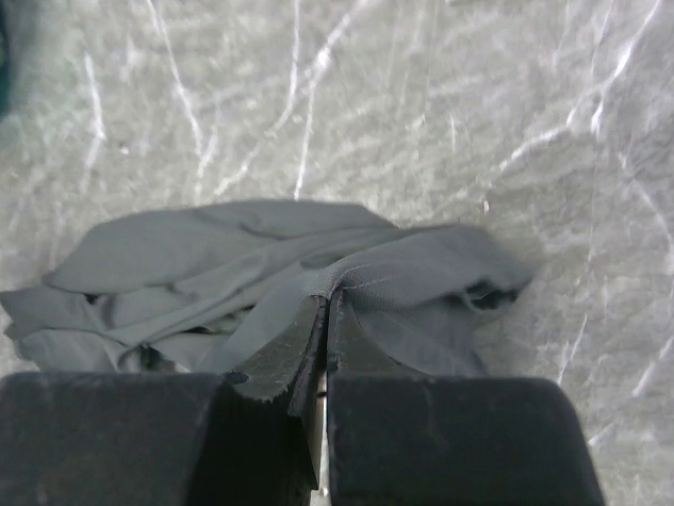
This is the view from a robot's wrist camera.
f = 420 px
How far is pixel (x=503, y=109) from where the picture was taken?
Roughly 30.0 centimeters.

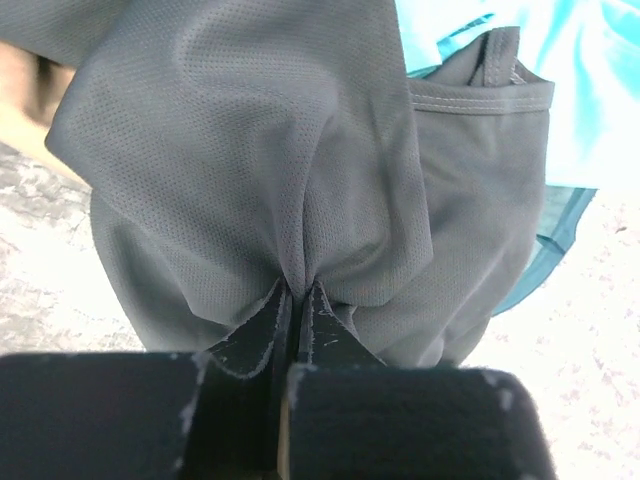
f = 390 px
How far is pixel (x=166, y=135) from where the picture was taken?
Roughly 12.1 centimeters.

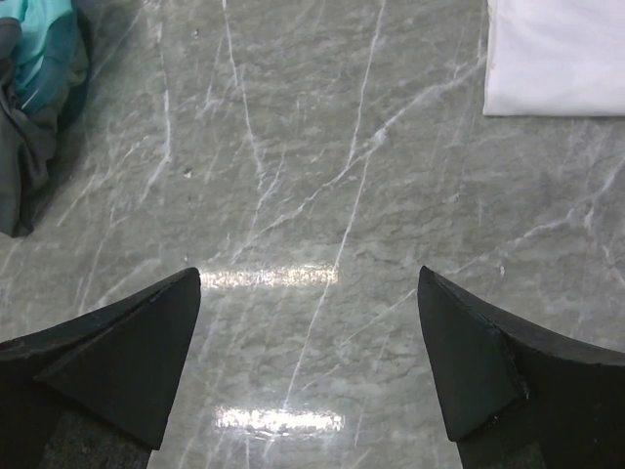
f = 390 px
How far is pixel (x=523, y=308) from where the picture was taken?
Roughly 35.1 centimeters.

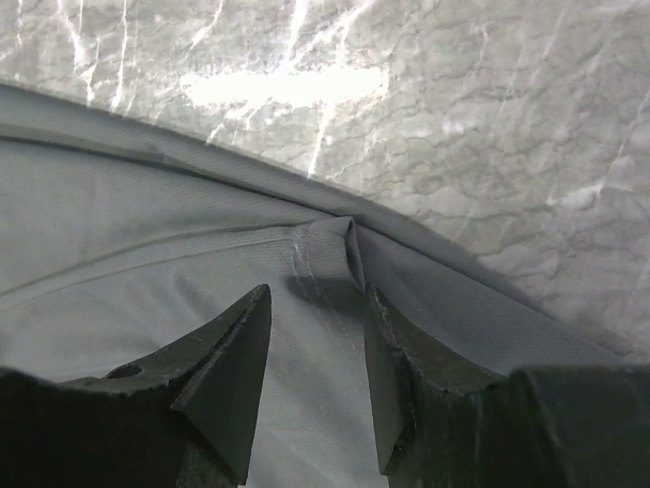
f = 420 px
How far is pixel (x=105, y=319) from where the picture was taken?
Roughly 22.1 centimeters.

